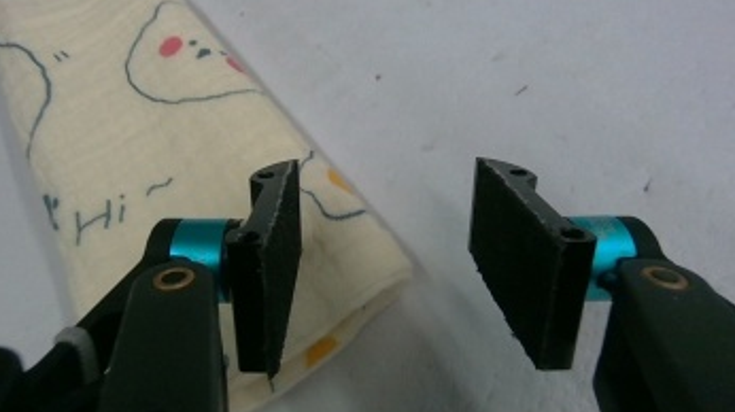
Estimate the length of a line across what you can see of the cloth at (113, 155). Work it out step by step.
Actual size ≈ 7.4 cm
Edge pixels: (48, 214), (229, 54)
Size in the image = sqrt((229 - 48)^2 + (214 - 54)^2) = 242 px
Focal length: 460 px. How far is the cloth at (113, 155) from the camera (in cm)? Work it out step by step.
Distance from the camera = focal length * actual size / size in the image = 460 * 7.4 / 242 = 14.1 cm
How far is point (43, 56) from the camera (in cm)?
16.9
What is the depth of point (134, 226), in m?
0.113
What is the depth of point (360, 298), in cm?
9.8
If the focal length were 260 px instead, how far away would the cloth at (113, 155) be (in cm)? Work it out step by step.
Distance from the camera = focal length * actual size / size in the image = 260 * 7.4 / 242 = 8.0 cm
